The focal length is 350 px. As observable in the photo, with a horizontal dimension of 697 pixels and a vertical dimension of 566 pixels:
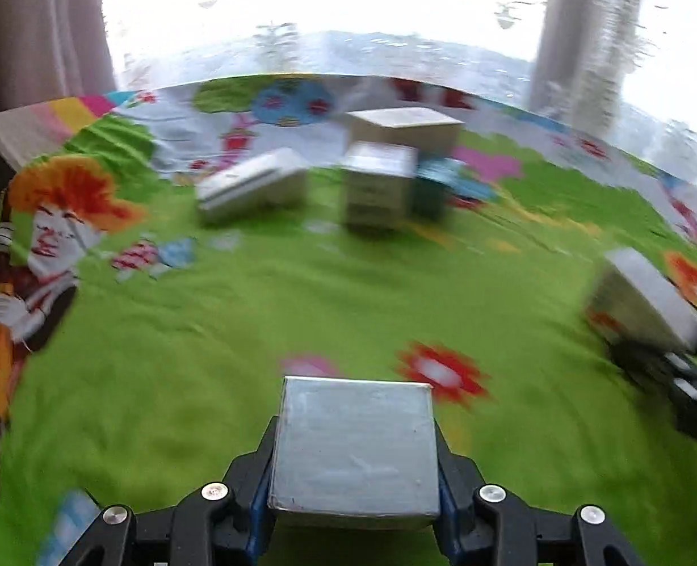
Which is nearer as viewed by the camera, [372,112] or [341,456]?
[341,456]

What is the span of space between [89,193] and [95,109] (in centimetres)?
13.2

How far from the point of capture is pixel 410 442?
0.276ft

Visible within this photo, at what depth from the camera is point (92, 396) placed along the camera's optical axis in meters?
0.128

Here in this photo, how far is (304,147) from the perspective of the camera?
0.346 metres

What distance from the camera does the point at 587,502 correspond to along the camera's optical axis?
3.85 inches

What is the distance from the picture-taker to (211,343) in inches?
6.14

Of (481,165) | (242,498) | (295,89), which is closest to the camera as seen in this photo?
(242,498)

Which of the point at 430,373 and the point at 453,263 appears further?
the point at 453,263

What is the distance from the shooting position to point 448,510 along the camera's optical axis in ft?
0.219

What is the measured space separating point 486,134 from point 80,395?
444 mm

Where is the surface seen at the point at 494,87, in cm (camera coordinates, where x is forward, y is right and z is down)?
(41.6, 20.5, -28.9)

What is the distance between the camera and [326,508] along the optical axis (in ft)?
0.232

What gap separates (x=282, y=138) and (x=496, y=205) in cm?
23.0

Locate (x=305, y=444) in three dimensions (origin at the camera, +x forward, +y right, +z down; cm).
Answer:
(8.4, -1.1, 4.2)

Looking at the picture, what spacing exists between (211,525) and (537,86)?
599mm

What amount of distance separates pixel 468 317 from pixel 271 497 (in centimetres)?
13.6

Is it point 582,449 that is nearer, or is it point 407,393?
point 407,393

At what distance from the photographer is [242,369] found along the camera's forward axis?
0.478 feet

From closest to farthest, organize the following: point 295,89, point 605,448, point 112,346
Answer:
point 605,448 < point 112,346 < point 295,89

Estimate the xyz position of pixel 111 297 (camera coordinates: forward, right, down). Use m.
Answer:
(0.178, -0.144, 0.004)

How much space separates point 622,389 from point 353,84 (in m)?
0.418

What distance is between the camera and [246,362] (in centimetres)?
14.9
